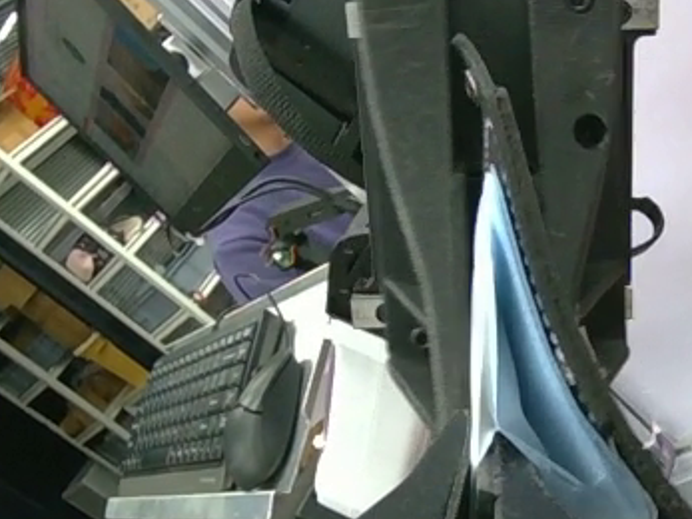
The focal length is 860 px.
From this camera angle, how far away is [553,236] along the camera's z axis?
18.2cm

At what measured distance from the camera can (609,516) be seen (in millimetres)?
111

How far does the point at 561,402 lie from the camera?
11.6 centimetres

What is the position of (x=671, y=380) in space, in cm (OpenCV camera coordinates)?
(30.8, 11.4, 77.2)

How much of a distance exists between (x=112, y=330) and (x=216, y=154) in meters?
4.115

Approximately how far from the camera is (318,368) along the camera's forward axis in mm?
616

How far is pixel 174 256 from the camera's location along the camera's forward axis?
4.558 m

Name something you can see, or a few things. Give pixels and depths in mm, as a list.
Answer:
- smooth blue-grey credit card [517,370]: 122 mm

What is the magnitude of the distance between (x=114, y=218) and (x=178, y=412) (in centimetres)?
392.0

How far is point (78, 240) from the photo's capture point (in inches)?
176.49

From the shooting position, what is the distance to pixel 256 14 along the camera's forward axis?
0.298 metres

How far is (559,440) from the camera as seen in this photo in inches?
4.56

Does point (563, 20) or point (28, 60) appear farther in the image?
point (28, 60)

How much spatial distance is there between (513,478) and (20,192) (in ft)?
14.957

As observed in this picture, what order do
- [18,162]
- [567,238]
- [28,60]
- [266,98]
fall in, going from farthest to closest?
[18,162] > [28,60] > [266,98] > [567,238]

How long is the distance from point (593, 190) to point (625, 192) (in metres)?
0.035

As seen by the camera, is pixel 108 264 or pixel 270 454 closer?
pixel 270 454

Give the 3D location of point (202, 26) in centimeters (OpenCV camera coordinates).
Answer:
(-10.7, -18.0, 71.9)
